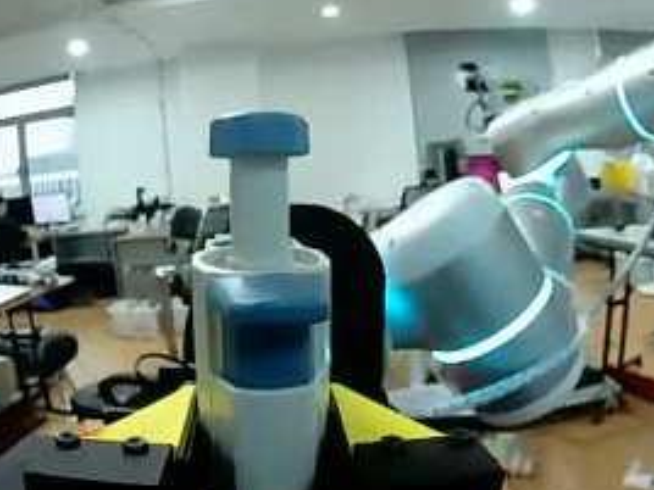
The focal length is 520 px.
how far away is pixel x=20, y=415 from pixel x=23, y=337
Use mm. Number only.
465
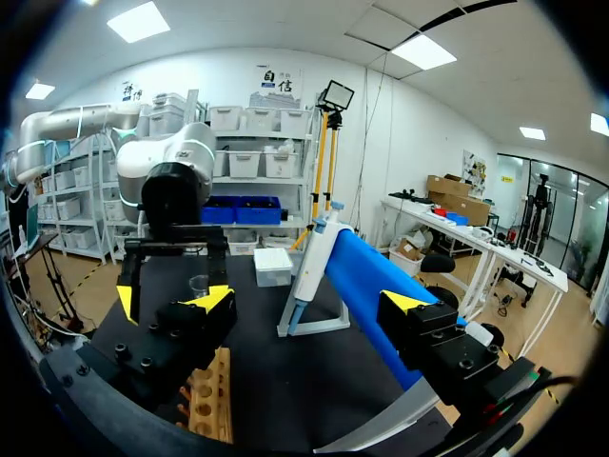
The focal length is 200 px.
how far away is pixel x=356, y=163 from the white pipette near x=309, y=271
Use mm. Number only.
2451
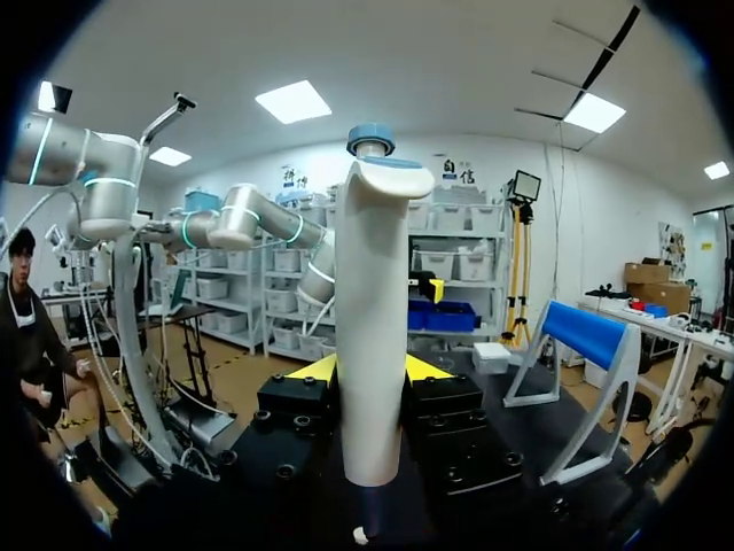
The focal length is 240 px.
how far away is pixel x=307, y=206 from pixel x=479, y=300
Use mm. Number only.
2006
